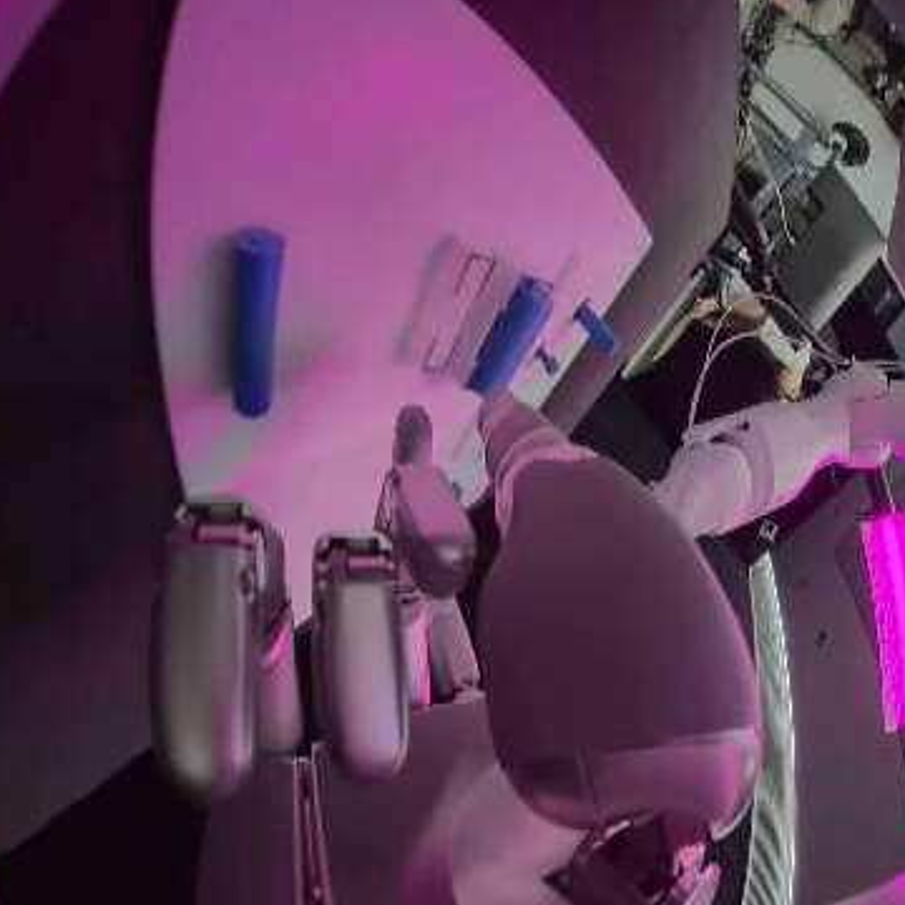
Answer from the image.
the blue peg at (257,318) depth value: 7.7 centimeters
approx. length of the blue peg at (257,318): 4.8 centimeters
